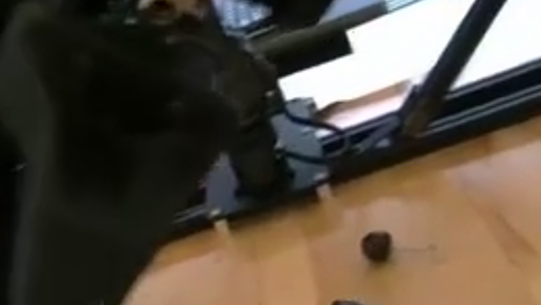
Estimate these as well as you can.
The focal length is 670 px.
Check if the spot at [506, 301] is closer to camera than the spot at [212, 75].
No.

Distance of the spot at [399, 297] from the lens, in inches?
21 in.

how far away is the spot at [86, 158] from the camera in this shot
In inches, please.
6 in.

Camera-to-spot at [421, 162] range, in inches?
27 in.

What distance separates the spot at [421, 162] from the spot at [158, 144], in inches?
21 in.

how about the spot at [525, 164], is it farther than 20 in from the camera
Yes.

Report the depth value at the spot at [158, 144]. In inches, please.
6 in.

